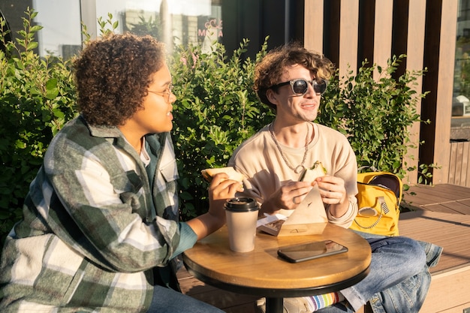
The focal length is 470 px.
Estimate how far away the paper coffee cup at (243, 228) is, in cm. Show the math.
Edges: (241, 196), (241, 252)
True size across the line of sight ~ 19.0 cm
Size in pixels = 252 - 196 = 56 px
Depth = focal length * true size / size in pixels = 470 * 19.0 / 56 = 159.5 cm
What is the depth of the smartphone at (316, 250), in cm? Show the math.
Edges: (279, 257), (344, 245)
True size across the line of sight ~ 22.6 cm
Size in pixels = sqrt((344 - 279)**2 + (257 - 245)**2) = 66 px
Depth = focal length * true size / size in pixels = 470 * 22.6 / 66 = 160.9 cm
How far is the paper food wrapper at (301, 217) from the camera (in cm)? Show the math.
Edges: (259, 229), (317, 187)
True size across the line of sight ~ 26.9 cm
Size in pixels = sqrt((317 - 259)**2 + (229 - 187)**2) = 72 px
Depth = focal length * true size / size in pixels = 470 * 26.9 / 72 = 175.6 cm
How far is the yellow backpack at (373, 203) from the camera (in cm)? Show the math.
Edges: (376, 171), (376, 235)
True size across the line of sight ~ 34.1 cm
Size in pixels = 235 - 171 = 64 px
Depth = focal length * true size / size in pixels = 470 * 34.1 / 64 = 250.4 cm
